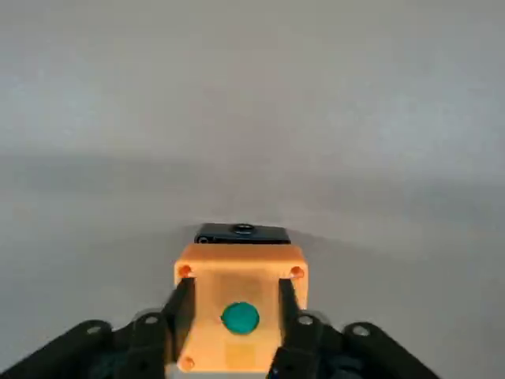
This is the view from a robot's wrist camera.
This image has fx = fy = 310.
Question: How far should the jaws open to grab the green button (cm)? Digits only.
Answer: 2.0

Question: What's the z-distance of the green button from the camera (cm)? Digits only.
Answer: 17.5

